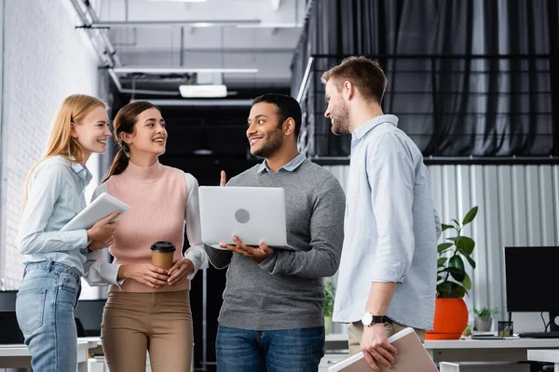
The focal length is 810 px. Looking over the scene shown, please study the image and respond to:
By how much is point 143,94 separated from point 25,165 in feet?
17.0

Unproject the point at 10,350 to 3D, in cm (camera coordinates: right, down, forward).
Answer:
(-112, 69, 338)

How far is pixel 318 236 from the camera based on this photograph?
8.36ft

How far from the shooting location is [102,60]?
11.0 m

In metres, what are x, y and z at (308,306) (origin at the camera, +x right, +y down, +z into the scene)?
(0.09, 0.38, 2.56)

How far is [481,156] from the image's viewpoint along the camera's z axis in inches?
306

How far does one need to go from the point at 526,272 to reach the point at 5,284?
4.07 m

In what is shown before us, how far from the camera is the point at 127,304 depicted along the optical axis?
2.61 meters

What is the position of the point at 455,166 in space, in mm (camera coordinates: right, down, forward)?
(1724, -197, 7961)

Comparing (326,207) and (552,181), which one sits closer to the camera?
(326,207)

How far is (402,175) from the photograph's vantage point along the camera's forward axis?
7.07 ft

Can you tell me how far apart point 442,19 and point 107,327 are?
5997 millimetres

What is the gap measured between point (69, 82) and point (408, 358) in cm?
757

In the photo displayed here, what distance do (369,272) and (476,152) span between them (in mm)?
5805

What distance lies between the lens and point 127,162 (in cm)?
282

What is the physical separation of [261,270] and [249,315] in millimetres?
151

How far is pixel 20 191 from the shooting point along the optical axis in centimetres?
700

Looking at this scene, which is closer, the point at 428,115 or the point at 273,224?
the point at 273,224

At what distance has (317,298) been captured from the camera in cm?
260

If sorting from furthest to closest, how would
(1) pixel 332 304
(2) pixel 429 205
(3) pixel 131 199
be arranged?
(1) pixel 332 304 > (3) pixel 131 199 > (2) pixel 429 205

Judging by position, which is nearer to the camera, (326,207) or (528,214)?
(326,207)

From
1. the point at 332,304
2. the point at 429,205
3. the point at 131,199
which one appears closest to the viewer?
the point at 429,205

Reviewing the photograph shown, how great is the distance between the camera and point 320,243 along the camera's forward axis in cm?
254
